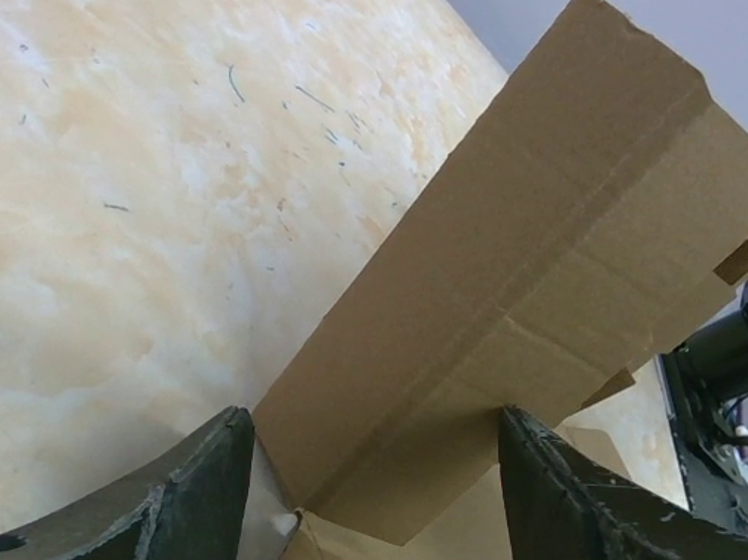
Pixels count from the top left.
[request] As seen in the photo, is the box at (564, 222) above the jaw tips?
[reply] Yes
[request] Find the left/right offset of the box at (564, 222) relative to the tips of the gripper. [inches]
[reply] Right 1.4 in
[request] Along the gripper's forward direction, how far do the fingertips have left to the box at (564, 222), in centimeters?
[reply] 1.5 cm
